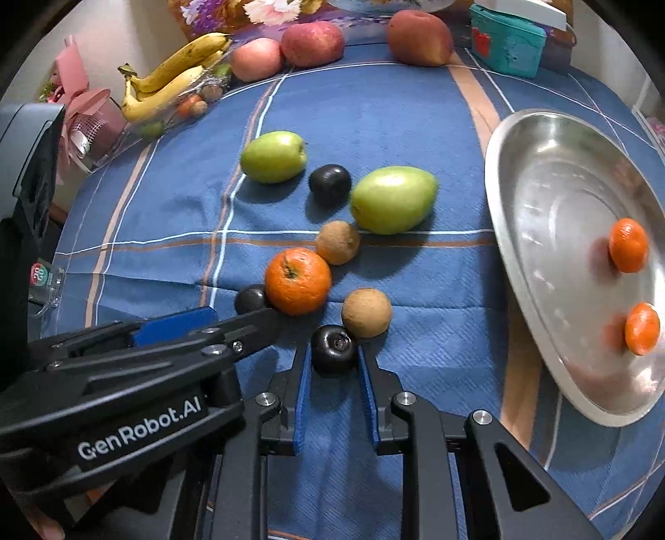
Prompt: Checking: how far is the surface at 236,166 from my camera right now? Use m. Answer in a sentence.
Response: The surface at 236,166 sits 0.196 m from the camera.

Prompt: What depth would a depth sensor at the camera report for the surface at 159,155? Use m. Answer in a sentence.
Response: The z-distance from the camera to the surface at 159,155 is 0.253 m.

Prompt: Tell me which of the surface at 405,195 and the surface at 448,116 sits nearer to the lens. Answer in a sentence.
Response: When the surface at 405,195 and the surface at 448,116 are compared by distance to the camera, the closer is the surface at 405,195.

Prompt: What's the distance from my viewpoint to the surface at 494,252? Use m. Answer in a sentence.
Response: From the viewpoint of this photo, the surface at 494,252 is 0.126 m away.

